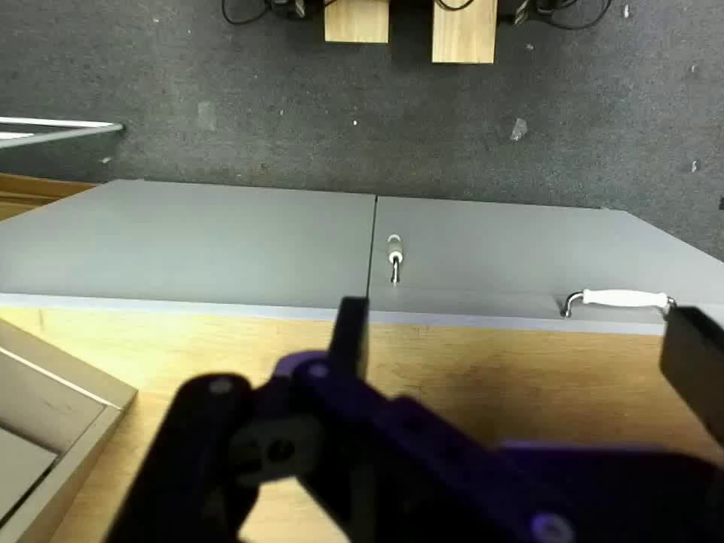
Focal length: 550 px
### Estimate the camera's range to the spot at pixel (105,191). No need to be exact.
1253 millimeters.

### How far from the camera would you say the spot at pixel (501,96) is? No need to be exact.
1423 millimeters.

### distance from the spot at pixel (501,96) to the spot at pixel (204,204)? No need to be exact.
799 millimeters.

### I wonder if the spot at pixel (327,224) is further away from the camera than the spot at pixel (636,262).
Yes.

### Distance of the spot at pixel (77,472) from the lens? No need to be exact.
513 millimeters.

